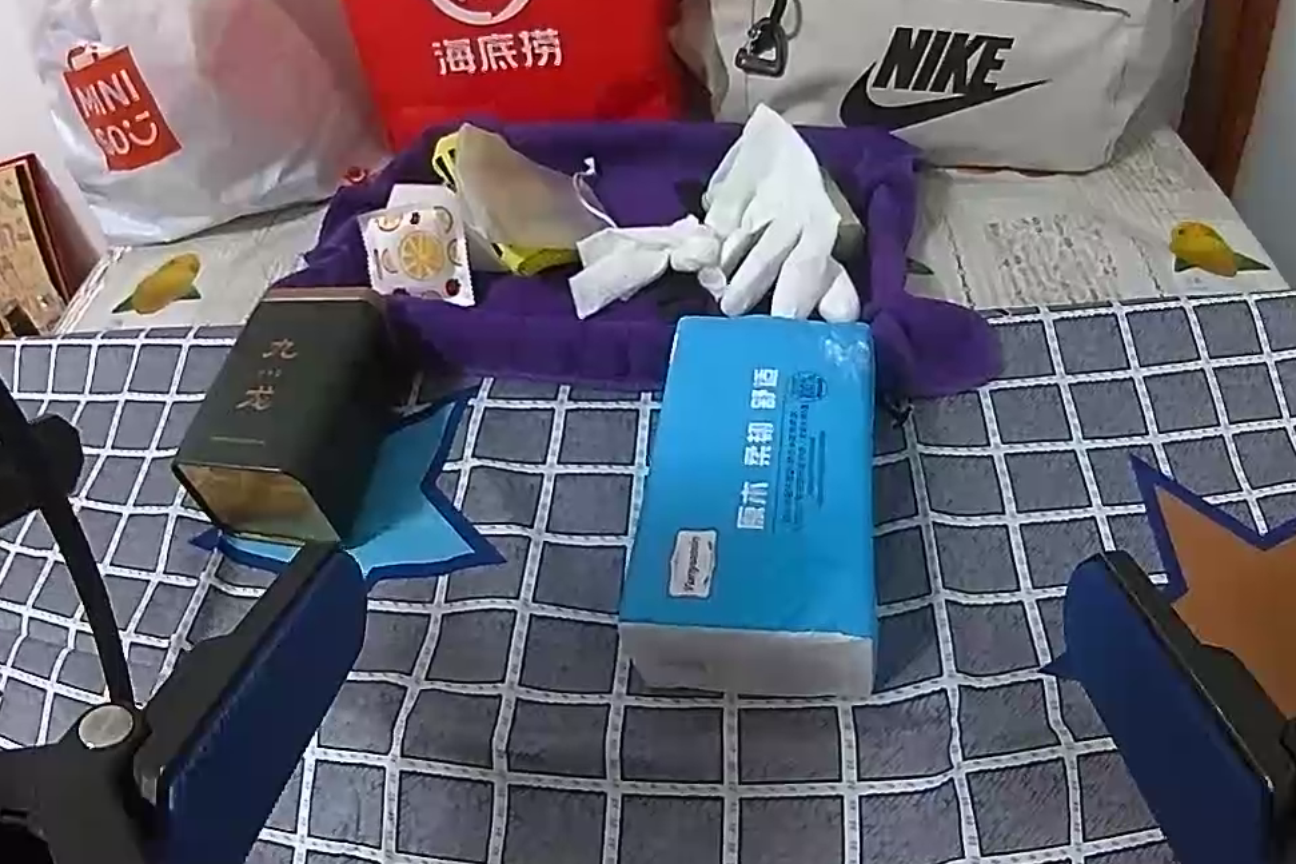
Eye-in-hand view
I'm wondering how far the purple towel near (567, 345) is from the tissue pack near (761, 498). (Unit: cm) No need to be exact.
Answer: 15 cm
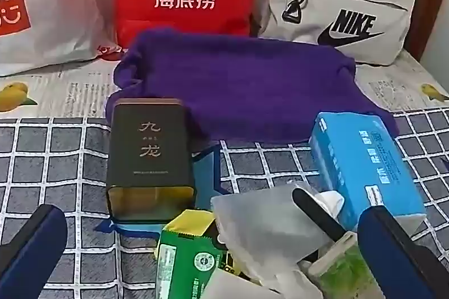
I'm wondering how far the dark tin near (151, 157) is from the blue tissue pack near (366, 163). (Unit: cm) No need to be exact.
Answer: 22 cm
